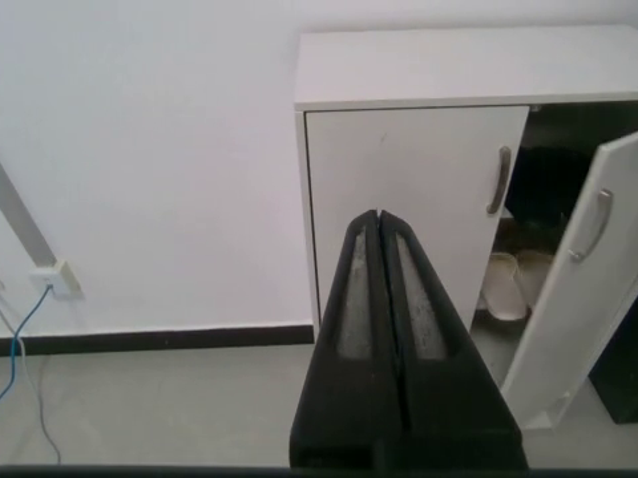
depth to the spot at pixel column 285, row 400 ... 1027 millimeters
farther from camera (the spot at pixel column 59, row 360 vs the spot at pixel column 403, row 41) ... the spot at pixel column 59, row 360
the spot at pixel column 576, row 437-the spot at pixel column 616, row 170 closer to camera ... the spot at pixel column 616, row 170
